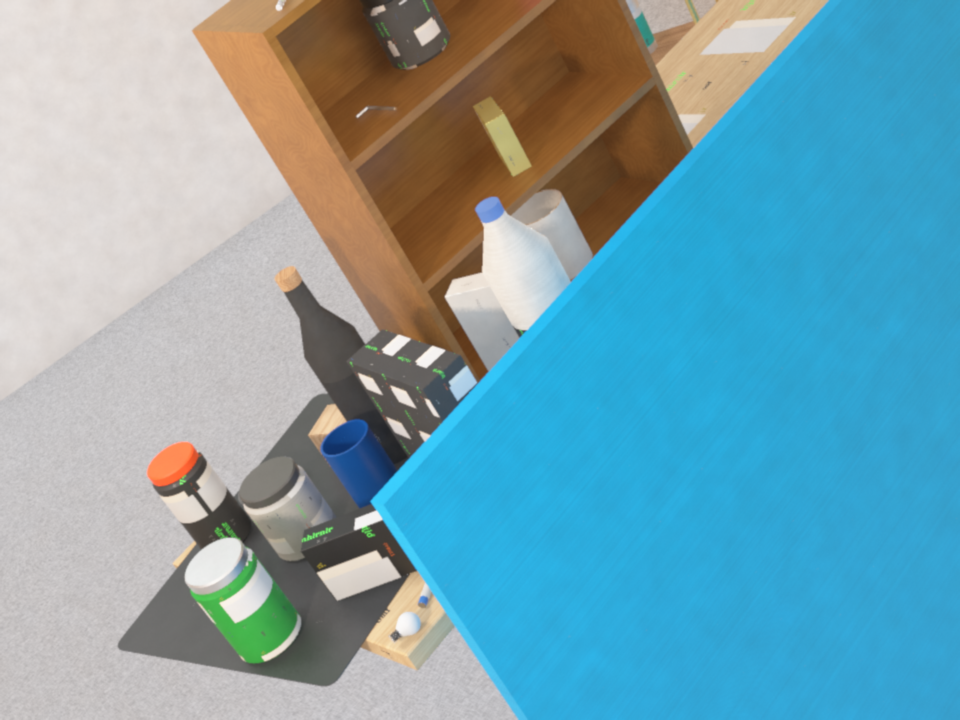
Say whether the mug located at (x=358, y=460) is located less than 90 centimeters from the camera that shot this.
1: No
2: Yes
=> 1
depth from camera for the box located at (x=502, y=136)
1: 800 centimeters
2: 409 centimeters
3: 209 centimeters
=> 3
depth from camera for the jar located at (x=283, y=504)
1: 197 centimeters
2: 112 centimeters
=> 1
